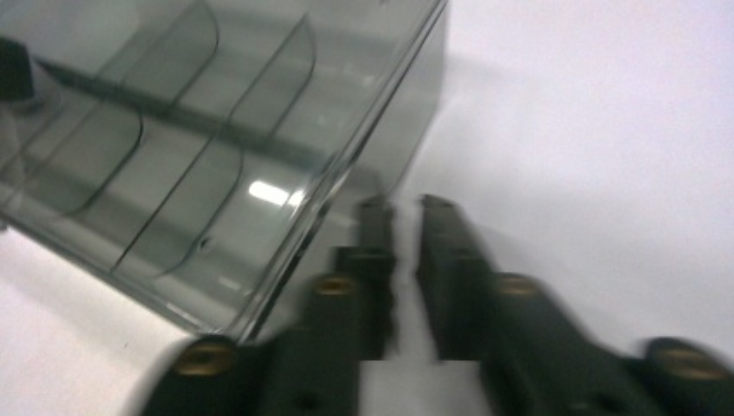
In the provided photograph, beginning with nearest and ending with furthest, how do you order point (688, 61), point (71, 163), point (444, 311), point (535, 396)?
point (535, 396) → point (444, 311) → point (688, 61) → point (71, 163)

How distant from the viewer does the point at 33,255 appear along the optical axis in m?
0.154

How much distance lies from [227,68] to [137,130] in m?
0.052

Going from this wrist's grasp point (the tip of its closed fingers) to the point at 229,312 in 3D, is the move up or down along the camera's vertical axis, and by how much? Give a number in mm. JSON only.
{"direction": "down", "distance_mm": 25}

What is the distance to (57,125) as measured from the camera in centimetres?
18.7

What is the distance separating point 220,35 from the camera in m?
0.202

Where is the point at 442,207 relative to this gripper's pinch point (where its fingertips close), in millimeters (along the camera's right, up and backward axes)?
(11, 7, 15)

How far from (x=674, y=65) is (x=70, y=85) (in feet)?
0.937

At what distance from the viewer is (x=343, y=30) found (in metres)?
0.186

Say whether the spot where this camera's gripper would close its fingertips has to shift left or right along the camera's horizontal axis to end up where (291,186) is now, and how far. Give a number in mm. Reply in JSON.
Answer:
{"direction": "left", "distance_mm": 38}

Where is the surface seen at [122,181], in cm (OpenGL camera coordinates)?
(-10.7, 1.2, -16.3)

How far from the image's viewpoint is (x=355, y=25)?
0.612ft

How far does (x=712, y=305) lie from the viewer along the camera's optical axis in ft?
0.354

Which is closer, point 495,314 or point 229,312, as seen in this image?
point 495,314

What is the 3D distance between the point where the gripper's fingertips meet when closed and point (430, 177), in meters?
0.038

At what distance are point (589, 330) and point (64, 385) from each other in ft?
0.560

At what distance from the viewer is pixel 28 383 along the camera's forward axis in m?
0.129

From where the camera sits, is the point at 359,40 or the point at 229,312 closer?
the point at 229,312

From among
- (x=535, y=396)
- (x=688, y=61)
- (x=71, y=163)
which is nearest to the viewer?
(x=535, y=396)

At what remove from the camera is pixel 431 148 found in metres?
0.148

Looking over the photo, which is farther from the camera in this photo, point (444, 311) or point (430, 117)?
point (430, 117)

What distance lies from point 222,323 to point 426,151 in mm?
94

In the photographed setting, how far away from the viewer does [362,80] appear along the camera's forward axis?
0.556 feet

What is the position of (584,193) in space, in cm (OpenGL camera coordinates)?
(7.5, 0.5, -13.0)

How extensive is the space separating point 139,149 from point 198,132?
0.093ft

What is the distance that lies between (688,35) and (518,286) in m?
0.159

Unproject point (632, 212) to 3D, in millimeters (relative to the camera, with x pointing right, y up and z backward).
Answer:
(88, -2, -124)
